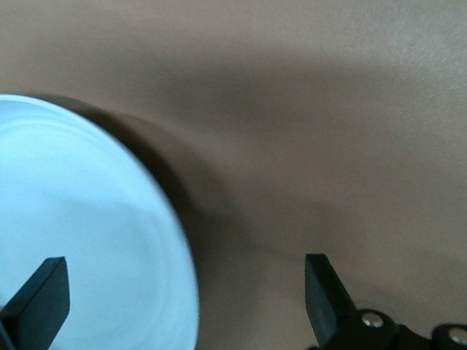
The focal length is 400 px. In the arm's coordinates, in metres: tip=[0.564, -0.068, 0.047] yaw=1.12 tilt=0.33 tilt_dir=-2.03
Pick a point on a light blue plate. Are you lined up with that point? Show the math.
Light blue plate: at (35, 198)
Where the gripper would land: (221, 222)
Gap right in the picture ~ -0.116 m
Gap up in the picture ~ 0.003 m
Picture right, in the arm's axes = (cos(yaw), sin(yaw)) = (cos(1.12), sin(1.12)) = (0.436, 0.900)
Picture up, in the arm's axes = (-sin(yaw), cos(yaw)) = (-0.900, 0.436)
Move = gap right * picture right + gap up * picture up = -0.116 * (0.436, 0.900) + 0.003 * (-0.900, 0.436) = (-0.053, -0.103) m
Goal = tip + move = (0.564, -0.068) + (-0.053, -0.103) = (0.511, -0.171) m
Length of the move = sqrt((-0.053)**2 + (-0.103)**2) = 0.116 m
Lined up (within 0.02 m)? 0.116 >= 0.02, so no
